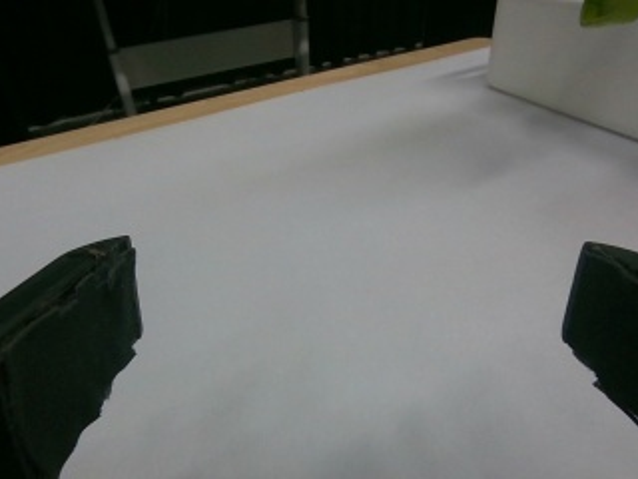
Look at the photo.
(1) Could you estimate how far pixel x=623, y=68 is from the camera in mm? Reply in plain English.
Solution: That's 353 millimeters.
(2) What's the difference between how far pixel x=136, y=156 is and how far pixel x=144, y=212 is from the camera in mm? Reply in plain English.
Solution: By about 67 millimeters.
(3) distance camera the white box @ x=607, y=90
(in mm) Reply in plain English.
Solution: 370 millimeters from the camera.
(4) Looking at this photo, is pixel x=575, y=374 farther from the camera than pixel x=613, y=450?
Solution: Yes
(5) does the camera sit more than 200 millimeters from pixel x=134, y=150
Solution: Yes
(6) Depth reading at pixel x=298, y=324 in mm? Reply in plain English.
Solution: Somewhere near 220 millimeters.
